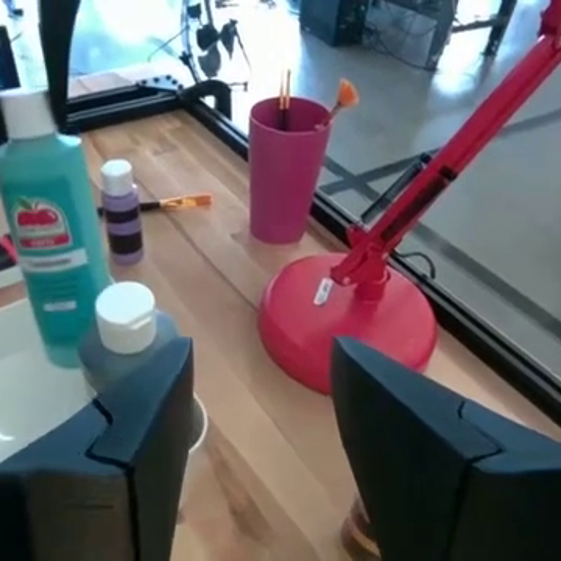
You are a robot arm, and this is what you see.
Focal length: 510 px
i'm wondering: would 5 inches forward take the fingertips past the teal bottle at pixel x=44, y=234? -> no
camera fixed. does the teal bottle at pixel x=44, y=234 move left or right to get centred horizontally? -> right
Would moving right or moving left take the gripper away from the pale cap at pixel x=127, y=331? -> right
